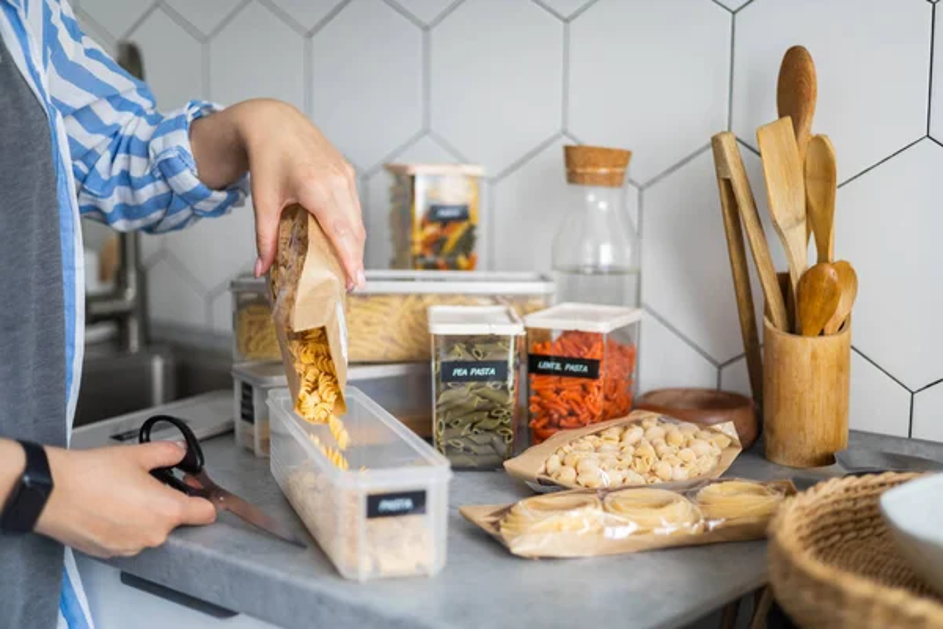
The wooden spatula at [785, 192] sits 1.57 meters from the camera.
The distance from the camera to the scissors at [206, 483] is 1.49 meters.
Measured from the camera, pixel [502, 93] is 1.87 meters away.
